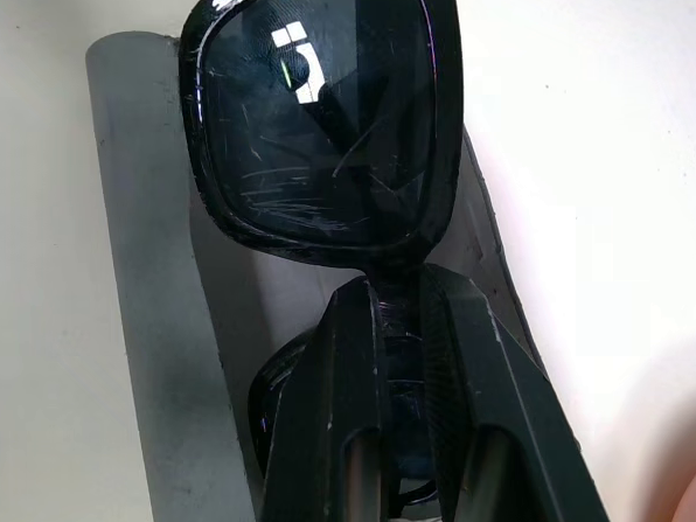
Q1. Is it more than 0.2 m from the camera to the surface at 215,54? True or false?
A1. false

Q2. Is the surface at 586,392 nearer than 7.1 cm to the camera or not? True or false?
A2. false

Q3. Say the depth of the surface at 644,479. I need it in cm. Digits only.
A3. 16.9

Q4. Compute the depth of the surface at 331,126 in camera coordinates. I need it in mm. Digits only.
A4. 88

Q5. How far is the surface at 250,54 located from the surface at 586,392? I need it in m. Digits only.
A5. 0.168

